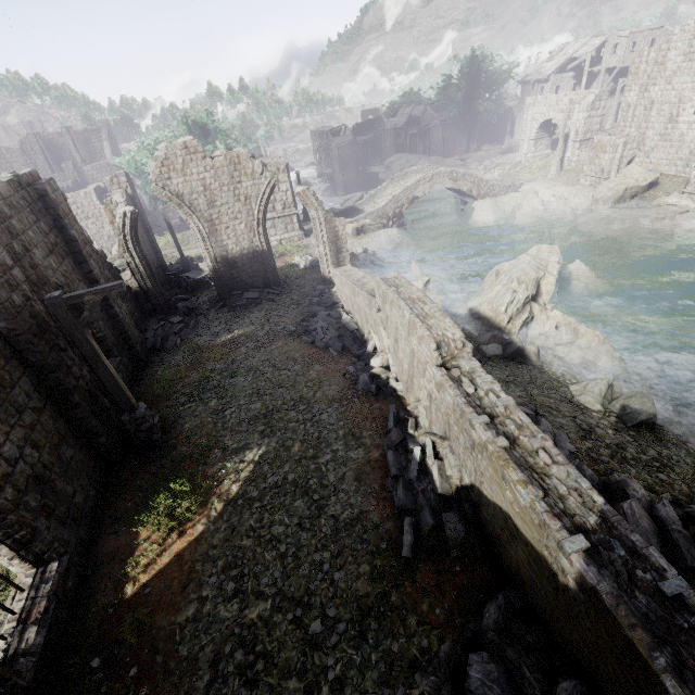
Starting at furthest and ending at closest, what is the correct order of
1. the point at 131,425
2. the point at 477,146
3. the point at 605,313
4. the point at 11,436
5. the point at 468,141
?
the point at 477,146, the point at 468,141, the point at 605,313, the point at 131,425, the point at 11,436

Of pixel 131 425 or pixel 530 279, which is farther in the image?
pixel 530 279

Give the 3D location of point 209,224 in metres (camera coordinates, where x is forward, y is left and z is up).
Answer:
(16.86, 6.72, 5.98)

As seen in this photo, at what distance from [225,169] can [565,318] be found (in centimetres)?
1646

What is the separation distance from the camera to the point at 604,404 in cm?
1034

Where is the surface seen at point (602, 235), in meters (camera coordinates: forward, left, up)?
(25.33, -18.56, 8.19)

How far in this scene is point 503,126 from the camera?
58.8 m

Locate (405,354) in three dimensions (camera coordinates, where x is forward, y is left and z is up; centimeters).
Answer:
(932, -156, -19)

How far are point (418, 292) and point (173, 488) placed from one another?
7710 mm

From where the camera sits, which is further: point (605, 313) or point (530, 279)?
point (605, 313)

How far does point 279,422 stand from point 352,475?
9.70 feet

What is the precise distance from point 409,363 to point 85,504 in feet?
27.6

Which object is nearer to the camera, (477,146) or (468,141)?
(468,141)

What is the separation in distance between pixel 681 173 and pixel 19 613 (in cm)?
4209

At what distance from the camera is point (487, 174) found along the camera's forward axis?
4197 centimetres

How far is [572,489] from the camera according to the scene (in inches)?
182

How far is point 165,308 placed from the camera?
59.4 ft

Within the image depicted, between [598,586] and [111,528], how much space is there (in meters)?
9.28

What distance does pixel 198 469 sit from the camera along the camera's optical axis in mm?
9047

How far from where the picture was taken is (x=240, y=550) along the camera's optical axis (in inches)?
276

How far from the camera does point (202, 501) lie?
8.07 meters

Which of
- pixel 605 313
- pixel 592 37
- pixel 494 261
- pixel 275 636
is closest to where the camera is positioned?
pixel 275 636

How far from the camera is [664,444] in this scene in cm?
895
